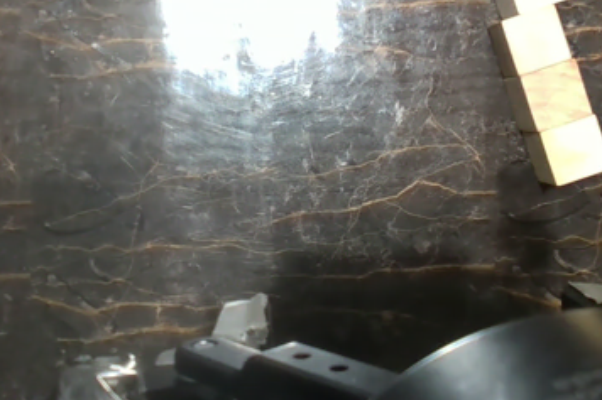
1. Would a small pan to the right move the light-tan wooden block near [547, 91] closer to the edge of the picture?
No.
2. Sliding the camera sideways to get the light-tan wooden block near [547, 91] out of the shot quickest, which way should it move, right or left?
Left.
